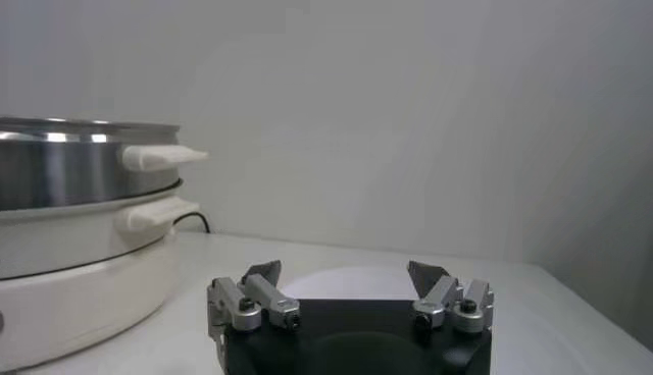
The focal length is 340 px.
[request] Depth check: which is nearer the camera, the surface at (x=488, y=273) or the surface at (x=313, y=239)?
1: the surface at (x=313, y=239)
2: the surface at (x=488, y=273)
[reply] 2
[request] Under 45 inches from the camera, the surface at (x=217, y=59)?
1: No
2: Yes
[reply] 2
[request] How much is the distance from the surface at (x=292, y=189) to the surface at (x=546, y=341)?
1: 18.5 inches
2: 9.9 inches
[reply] 1
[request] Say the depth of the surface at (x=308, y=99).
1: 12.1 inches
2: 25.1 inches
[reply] 2
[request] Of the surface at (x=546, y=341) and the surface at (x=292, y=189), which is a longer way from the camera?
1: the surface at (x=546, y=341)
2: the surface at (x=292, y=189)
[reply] 2
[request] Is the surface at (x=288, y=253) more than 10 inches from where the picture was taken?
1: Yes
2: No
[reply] 1
